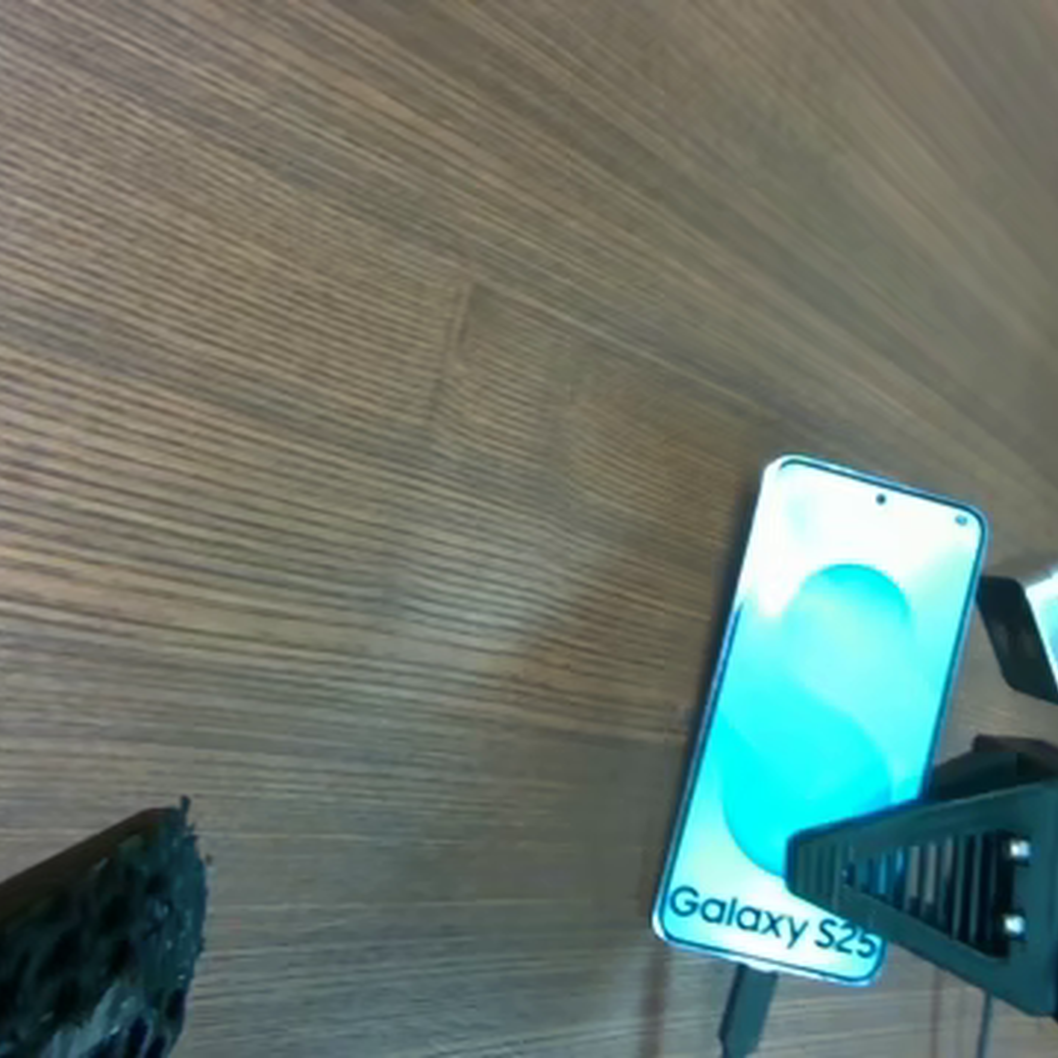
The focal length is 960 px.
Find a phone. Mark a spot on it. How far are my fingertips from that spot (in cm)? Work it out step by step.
Where the fingertips would meet: pixel (657, 868), depth ≈ 9.5 cm
Phone: pixel (862, 548), depth ≈ 28.4 cm
Ahead = object depth − fingertip depth = 28.4 − 9.5 = 18.9 cm
Right of the fingertips ≈ 5.9 cm
Down from the fingertips ≈ -2.9 cm
Total distance = √(ahead² + right² + down²) = √(18.9² + 5.9² + (-2.9)²) = 20.0 cm
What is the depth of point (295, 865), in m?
0.205
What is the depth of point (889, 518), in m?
0.285
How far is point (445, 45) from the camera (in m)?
0.230
